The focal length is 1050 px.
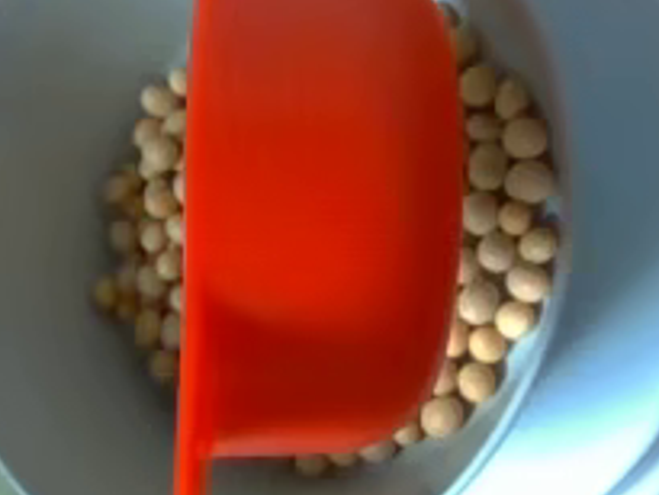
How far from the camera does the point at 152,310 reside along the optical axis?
20.8 centimetres

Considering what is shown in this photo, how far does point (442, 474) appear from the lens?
0.171 m

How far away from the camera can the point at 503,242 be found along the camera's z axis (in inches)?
7.03

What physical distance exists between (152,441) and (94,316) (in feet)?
0.097

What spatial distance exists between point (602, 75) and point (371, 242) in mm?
87

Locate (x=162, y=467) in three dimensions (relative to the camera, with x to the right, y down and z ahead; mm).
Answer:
(-32, 42, 192)

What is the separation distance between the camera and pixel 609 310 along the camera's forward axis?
0.177 meters

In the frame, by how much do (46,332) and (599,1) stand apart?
115 millimetres

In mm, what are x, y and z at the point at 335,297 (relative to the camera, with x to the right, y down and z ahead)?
(0, 5, 102)

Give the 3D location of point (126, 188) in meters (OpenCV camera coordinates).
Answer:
(-0.042, -0.012, 0.211)

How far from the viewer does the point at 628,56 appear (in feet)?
0.580

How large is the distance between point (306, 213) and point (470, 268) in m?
0.084

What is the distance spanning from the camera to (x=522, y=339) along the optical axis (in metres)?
0.179

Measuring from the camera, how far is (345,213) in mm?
103

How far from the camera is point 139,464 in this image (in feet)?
0.627

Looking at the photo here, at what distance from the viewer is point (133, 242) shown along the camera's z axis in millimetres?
211
